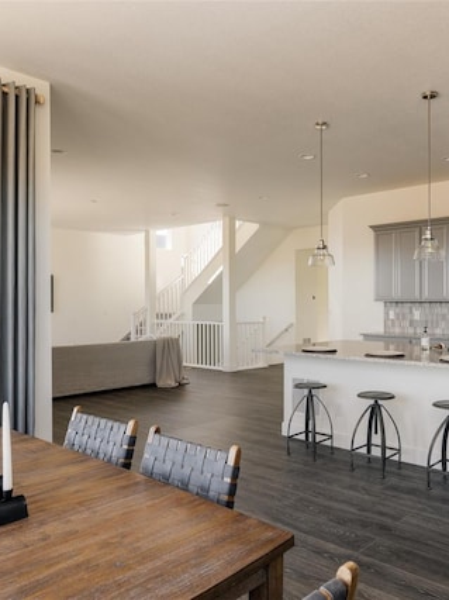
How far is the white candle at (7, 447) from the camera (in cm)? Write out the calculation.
Opposite edges: (7, 402), (7, 493)
Actual size ≈ 25.2 cm
Size in the image = 493 − 402 = 91 px
Focal length ≈ 530 px
Depth = focal length × actual size / size in the image = 530 × 25.2 / 91 = 146.8 cm
